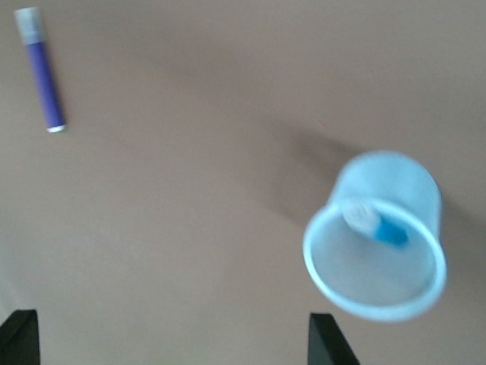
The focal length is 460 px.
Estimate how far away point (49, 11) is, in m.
0.46
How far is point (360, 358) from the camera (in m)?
0.45
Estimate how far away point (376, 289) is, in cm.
34.3
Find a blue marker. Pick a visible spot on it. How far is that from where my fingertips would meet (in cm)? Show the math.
Where the fingertips would meet: at (178, 323), depth ≈ 16.4 cm
Blue marker: at (27, 17), depth ≈ 46.6 cm
Ahead = object depth − fingertip depth = 46.6 − 16.4 = 30.2 cm
Right of the fingertips ≈ -17.3 cm
Down from the fingertips ≈ -20.2 cm
Total distance = √(ahead² + right² + down²) = √(30.2² + (-17.3)² + (-20.2)²) = 40.2 cm
